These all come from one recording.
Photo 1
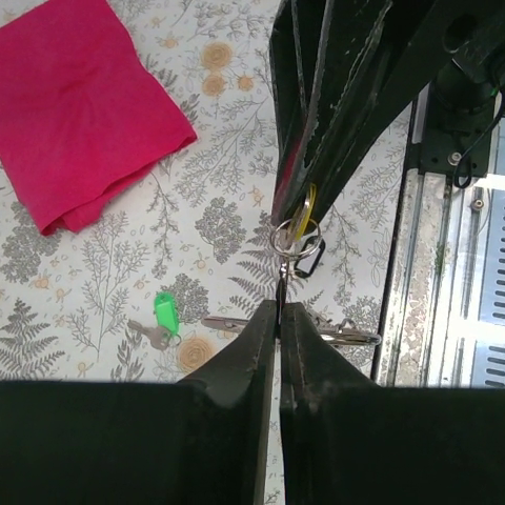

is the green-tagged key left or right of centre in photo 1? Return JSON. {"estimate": "left"}
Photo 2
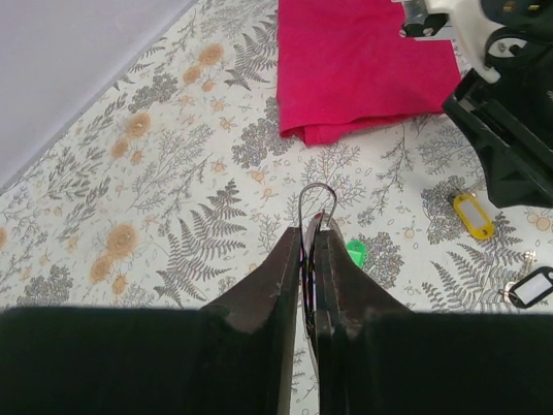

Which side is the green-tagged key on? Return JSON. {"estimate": "right"}
